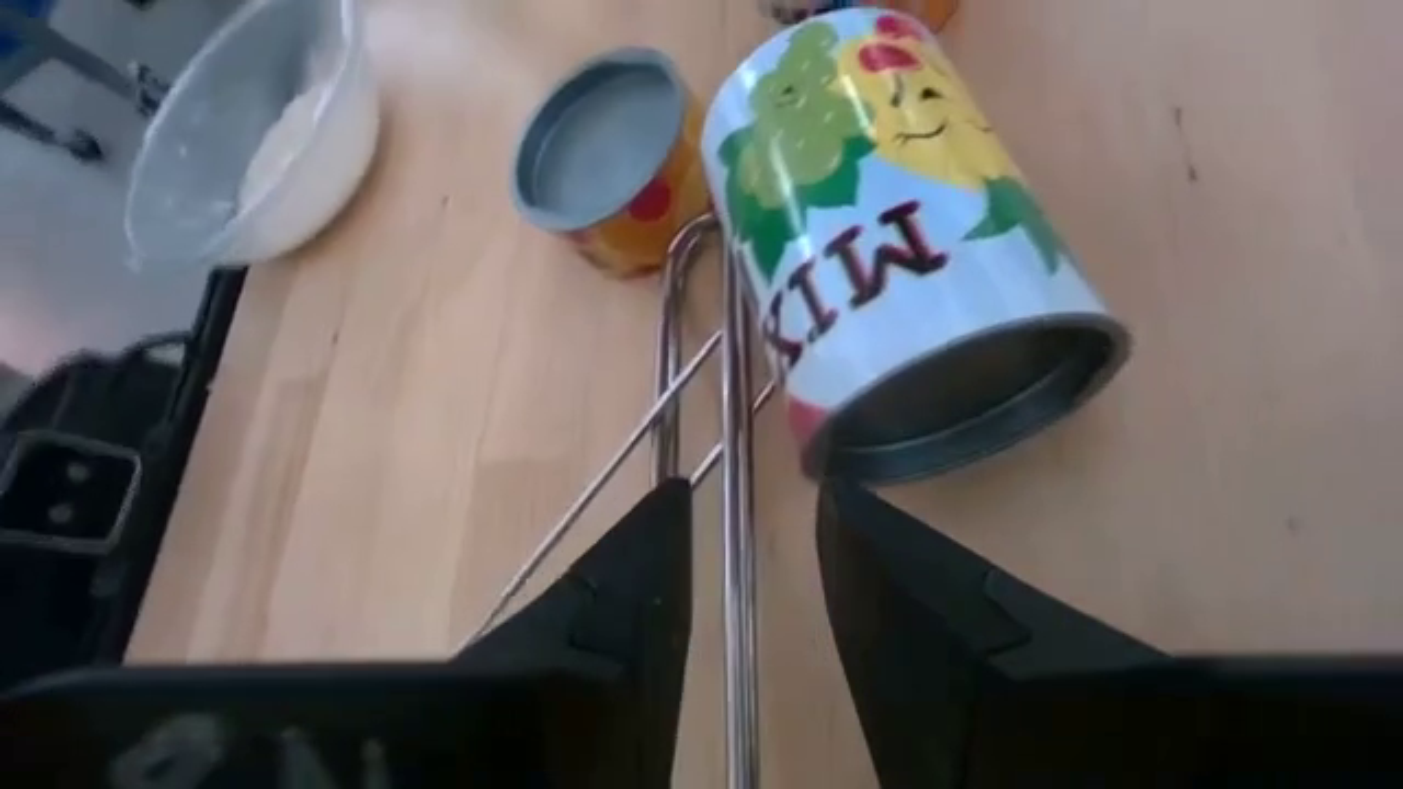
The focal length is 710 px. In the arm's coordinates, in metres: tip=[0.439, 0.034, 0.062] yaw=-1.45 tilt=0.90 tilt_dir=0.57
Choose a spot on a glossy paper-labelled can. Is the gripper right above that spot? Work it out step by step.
Glossy paper-labelled can: pixel (943, 336)
Going straight down, the gripper lands at: (888, 581)
Error right in the image ≈ 0.029 m
Error up in the image ≈ 0.028 m
Image right, in the arm's axes = (cos(yaw), sin(yaw)) = (cos(-1.45), sin(-1.45)) = (0.121, -0.993)
Image up, in the arm's axes = (-sin(yaw), cos(yaw)) = (0.993, 0.121)
Move = error right × image right + error up × image up = 0.029 × (0.121, -0.993) + 0.028 × (0.993, 0.121) = (0.031, -0.025) m
Goal = tip + move = (0.439, 0.034) + (0.031, -0.025) = (0.470, 0.009) m
Length of the move = √(0.031² + (-0.025)²) = 0.040 m
Lined up (within 0.02 m)? 0.040 ≥ 0.02, so no
